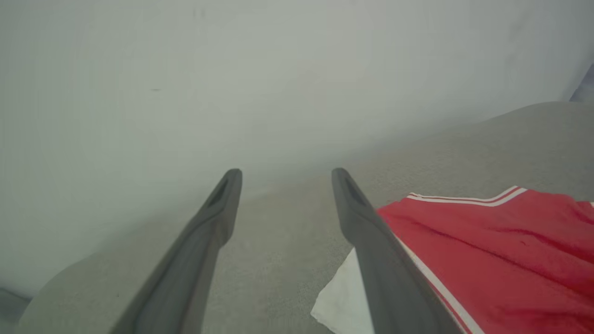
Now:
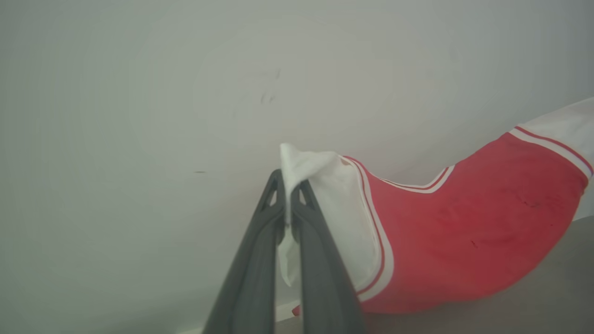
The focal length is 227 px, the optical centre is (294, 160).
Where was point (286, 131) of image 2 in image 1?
[218, 47]
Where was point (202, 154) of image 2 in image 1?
[148, 78]
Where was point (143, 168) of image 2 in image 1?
[101, 97]
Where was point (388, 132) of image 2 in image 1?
[314, 37]
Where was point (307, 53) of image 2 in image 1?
out of view
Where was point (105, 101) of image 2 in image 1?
[49, 40]
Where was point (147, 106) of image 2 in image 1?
[86, 39]
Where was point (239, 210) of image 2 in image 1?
[195, 125]
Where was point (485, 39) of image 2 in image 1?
out of view
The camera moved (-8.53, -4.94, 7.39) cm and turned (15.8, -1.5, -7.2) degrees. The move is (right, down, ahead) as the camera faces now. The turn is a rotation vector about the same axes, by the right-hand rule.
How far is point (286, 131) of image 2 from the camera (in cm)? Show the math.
Same point in image 1: (218, 47)
Lens distortion: small
With the camera's turn undone = (218, 47) rotated by (-15.8, 1.5, 7.2) degrees = (241, 111)
Shift in x = 241 - 286 = -45 px
Pixels from centre = 241 - 294 = -53 px
Depth = (focal length × move right - pixels from centre × move ahead) / shift = (227 × (-8.53) - (-53) × 7.39) / (-45) = (-1936.31 - (-391.67)) / (-45) = -1544.64 / (-45) = 34.3 cm
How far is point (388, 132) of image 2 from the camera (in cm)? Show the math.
Same point in image 1: (314, 37)
Lens distortion: small
With the camera's turn undone = (314, 37) rotated by (-15.8, 1.5, 7.2) degrees = (328, 112)
Shift in x = 328 - 388 = -60 px
Pixels from centre = 328 - 294 = 34 px
Depth = (focal length × move right - pixels from centre × move ahead) / shift = (227 × (-8.53) - 34 × 7.39) / (-60) = (-1936.31 - 251.26) / (-60) = -2187.57 / (-60) = 36.5 cm
